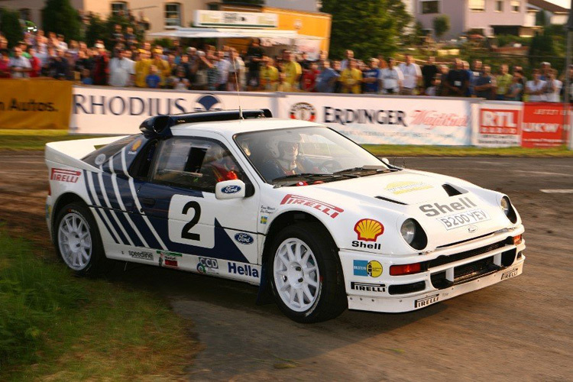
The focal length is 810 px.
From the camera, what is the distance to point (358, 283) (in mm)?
5828

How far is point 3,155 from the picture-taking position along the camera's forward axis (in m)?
15.9

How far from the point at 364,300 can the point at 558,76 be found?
24812 millimetres

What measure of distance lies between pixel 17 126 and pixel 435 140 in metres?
9.43

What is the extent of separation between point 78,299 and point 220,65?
43.5 feet

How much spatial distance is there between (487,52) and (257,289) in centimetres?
4803

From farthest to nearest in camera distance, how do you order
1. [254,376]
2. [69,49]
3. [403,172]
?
[69,49]
[403,172]
[254,376]

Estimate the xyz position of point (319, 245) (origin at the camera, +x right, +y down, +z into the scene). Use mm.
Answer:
(244, 401, 5953)

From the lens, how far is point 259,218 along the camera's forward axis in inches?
252

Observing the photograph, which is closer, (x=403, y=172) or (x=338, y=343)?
(x=338, y=343)

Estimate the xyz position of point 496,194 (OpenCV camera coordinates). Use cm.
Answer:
(179, 3, 690)

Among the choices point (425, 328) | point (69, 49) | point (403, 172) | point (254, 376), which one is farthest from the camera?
point (69, 49)

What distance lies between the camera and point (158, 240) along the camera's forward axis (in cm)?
716

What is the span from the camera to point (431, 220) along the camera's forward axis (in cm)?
599

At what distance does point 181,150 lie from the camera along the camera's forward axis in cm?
727

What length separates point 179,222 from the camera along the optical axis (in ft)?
22.8

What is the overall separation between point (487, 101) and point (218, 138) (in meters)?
13.2

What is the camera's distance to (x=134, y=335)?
590cm

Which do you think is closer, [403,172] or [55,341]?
[55,341]

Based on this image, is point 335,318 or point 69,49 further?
point 69,49

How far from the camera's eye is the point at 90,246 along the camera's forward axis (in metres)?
7.73

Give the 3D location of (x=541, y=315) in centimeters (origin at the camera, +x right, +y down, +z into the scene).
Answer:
(200, 98, 638)

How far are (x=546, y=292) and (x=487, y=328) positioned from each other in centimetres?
122
